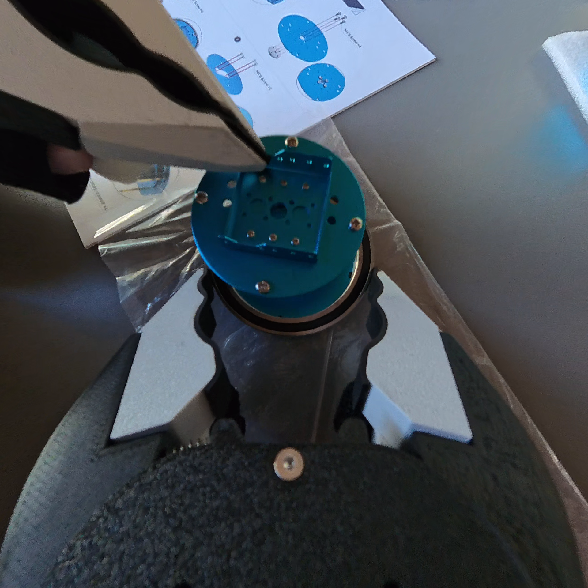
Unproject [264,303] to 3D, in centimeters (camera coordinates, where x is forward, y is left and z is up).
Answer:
(12.8, 1.6, -0.5)

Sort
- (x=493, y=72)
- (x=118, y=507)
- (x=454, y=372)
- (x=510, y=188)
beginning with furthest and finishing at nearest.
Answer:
(x=493, y=72) → (x=510, y=188) → (x=454, y=372) → (x=118, y=507)

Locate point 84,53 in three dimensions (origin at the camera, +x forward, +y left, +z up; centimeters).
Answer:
(8.8, 7.4, 8.6)

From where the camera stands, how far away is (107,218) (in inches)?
6.49

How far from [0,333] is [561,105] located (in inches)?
15.88

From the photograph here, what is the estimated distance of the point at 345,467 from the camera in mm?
49

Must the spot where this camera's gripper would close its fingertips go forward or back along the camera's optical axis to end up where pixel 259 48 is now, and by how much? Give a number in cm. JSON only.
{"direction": "forward", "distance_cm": 4.1}

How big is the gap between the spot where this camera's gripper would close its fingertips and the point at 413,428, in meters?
0.108

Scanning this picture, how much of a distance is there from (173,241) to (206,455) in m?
0.143

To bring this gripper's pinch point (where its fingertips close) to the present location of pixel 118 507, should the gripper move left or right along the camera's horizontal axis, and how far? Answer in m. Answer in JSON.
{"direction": "left", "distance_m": 0.030}

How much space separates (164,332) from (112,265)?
0.105 metres

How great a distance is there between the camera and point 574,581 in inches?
1.54

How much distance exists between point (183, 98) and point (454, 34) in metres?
0.234

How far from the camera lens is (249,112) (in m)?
0.181

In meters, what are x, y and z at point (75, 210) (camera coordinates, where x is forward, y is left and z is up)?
(0.167, 0.147, 0.056)

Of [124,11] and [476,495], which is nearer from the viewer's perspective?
[476,495]

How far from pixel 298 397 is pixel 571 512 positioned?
0.481ft

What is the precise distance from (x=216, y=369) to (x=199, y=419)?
0.044 ft

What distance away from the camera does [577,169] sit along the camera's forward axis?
0.165m

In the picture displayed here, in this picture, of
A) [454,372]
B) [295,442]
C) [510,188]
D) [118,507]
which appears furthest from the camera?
[510,188]

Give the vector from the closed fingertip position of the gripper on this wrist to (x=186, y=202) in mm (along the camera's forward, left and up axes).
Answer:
(14, 71, 46)

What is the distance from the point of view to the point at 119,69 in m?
0.075

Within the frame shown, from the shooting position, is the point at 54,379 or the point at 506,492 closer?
the point at 506,492

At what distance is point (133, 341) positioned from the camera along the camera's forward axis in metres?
0.084

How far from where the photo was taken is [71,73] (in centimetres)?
6.9

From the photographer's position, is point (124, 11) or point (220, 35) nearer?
point (124, 11)

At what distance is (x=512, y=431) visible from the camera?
59 millimetres
